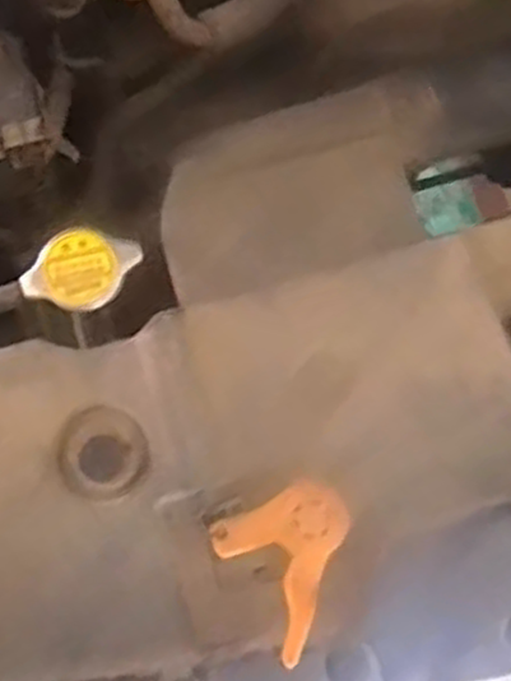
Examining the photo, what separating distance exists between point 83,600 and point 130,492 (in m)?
0.06

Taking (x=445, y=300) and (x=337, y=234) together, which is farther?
(x=337, y=234)

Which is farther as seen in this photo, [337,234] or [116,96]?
[116,96]

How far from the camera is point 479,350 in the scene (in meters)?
0.45

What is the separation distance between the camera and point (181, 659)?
41.9 cm

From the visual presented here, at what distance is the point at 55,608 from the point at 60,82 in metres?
0.44

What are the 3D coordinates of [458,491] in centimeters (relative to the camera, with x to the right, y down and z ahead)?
(9.7, 7.3, 43.3)

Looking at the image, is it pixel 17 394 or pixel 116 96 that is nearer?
pixel 17 394

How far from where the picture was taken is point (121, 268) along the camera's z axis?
43.7cm

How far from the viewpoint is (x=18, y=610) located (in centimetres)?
41.7

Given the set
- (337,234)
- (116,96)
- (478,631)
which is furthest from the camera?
(116,96)

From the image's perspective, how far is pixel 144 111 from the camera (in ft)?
2.55

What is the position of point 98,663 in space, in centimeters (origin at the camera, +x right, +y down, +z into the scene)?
(-7.5, 15.3, 41.6)

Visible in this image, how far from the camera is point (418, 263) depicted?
44.7 cm

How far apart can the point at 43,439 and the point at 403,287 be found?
196 mm

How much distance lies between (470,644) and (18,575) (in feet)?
0.71

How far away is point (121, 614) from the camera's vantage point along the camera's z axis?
1.385 feet

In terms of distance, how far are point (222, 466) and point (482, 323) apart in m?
0.15

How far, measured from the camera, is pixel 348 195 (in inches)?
19.47

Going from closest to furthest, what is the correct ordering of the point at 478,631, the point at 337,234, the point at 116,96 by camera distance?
1. the point at 478,631
2. the point at 337,234
3. the point at 116,96

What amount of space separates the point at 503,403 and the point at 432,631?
0.12 meters

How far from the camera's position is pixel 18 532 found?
0.42 m

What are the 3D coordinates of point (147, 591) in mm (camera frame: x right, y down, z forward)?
(-53, 121, 426)
